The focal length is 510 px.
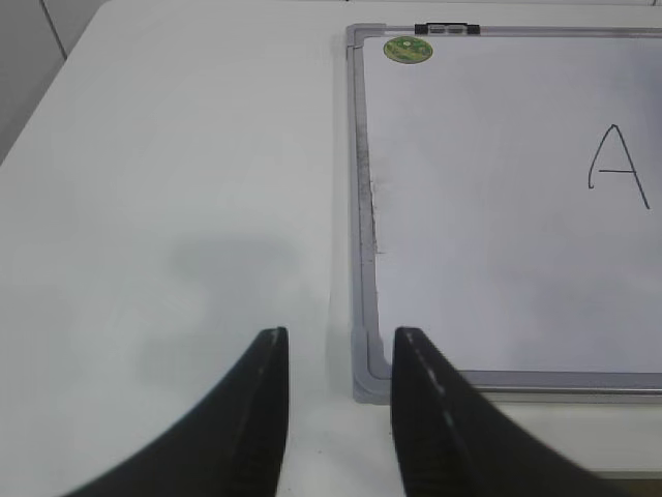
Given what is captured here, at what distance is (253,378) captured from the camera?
0.298ft

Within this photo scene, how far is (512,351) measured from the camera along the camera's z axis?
0.343 m

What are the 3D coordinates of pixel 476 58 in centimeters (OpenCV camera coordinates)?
(16.1, -19.2, 56.7)

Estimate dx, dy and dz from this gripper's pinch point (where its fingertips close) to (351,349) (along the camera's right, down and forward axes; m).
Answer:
(0.011, 0.044, 0.225)

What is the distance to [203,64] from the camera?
1.843ft

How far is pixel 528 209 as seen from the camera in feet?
1.389

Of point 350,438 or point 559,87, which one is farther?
point 559,87

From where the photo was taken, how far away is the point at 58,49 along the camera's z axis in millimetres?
572

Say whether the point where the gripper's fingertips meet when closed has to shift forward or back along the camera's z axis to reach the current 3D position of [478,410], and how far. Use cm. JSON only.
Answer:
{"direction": "back", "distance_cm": 3.7}

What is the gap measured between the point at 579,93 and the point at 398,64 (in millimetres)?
188

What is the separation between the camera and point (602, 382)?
32.9 cm

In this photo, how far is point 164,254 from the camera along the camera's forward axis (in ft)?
1.300

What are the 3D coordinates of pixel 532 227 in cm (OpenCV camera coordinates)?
(16.2, -0.3, 41.1)

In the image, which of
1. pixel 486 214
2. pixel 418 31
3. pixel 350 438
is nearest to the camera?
pixel 350 438

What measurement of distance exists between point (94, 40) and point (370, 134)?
35.1cm

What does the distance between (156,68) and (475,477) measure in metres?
0.574

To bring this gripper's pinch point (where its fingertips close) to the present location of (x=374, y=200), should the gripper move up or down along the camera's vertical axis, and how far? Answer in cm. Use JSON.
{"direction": "up", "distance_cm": 6.2}

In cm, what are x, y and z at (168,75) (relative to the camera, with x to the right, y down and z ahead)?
(-17.5, -16.8, 54.9)

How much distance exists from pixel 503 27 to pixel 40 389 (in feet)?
1.933

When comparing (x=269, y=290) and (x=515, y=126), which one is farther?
(x=515, y=126)

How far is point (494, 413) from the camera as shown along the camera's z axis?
83 millimetres

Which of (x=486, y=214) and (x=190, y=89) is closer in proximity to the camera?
(x=486, y=214)

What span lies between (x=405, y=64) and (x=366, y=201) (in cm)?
21.0

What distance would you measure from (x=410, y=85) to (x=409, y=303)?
267 mm

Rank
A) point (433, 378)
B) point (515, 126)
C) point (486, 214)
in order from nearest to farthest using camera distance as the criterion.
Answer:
1. point (433, 378)
2. point (486, 214)
3. point (515, 126)

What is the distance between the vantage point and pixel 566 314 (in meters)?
0.360

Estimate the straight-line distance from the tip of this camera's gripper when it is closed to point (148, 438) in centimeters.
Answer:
23.7
